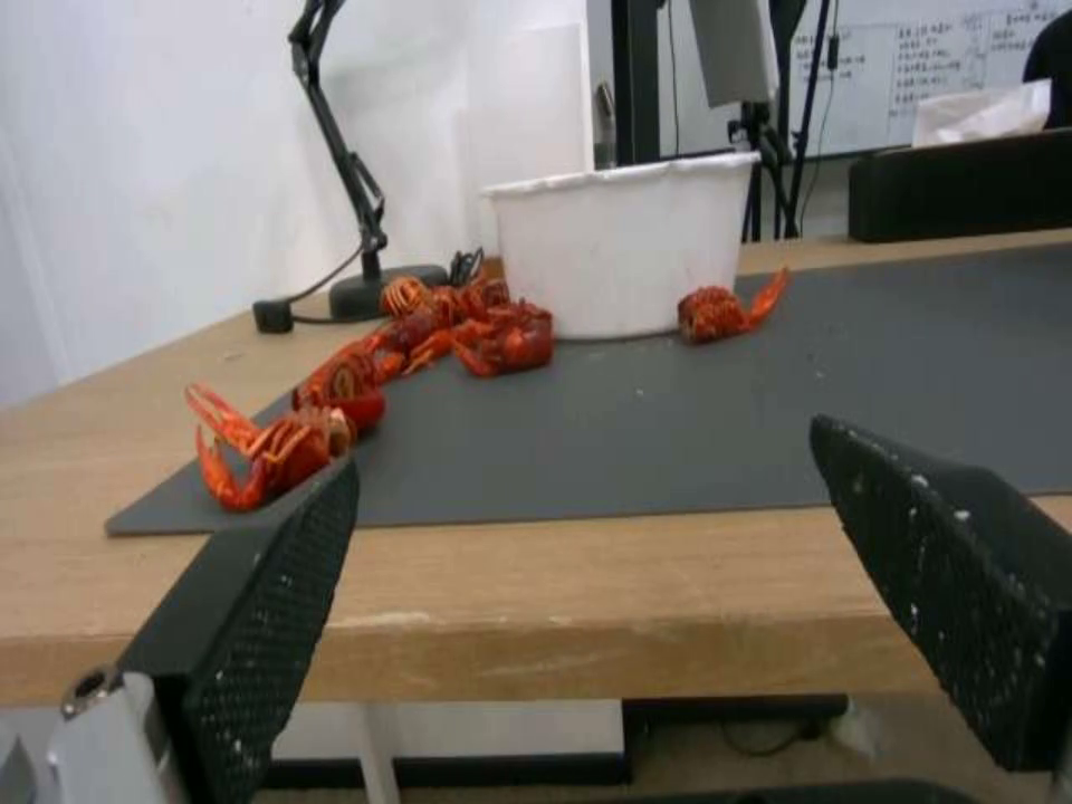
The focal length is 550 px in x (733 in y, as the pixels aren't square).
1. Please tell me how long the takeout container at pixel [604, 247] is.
0.177 m or so.
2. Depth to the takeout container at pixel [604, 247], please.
About 0.376 m.
